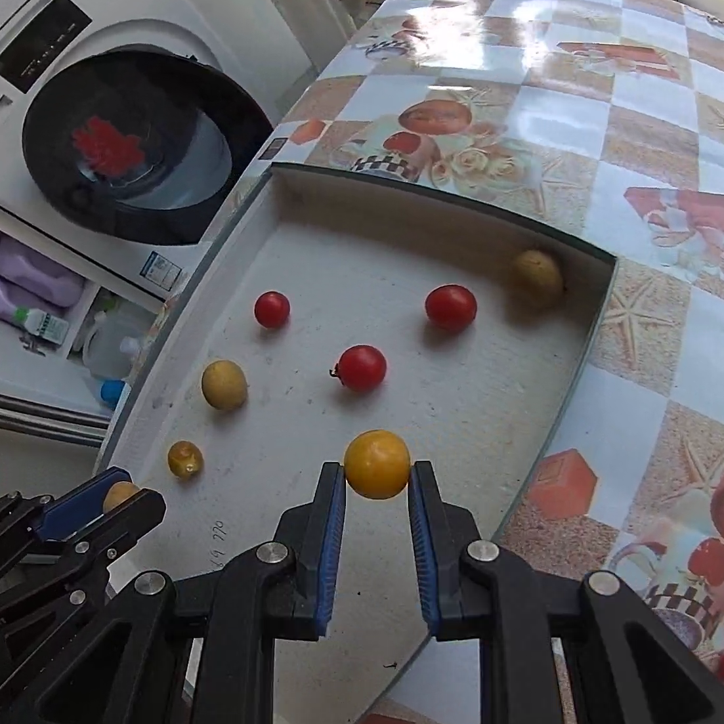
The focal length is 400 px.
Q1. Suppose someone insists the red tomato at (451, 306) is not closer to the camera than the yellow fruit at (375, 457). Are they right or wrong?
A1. right

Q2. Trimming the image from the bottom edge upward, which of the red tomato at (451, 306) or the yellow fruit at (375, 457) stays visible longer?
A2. the red tomato

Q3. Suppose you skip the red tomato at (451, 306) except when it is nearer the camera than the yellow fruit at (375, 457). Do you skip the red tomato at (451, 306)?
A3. yes

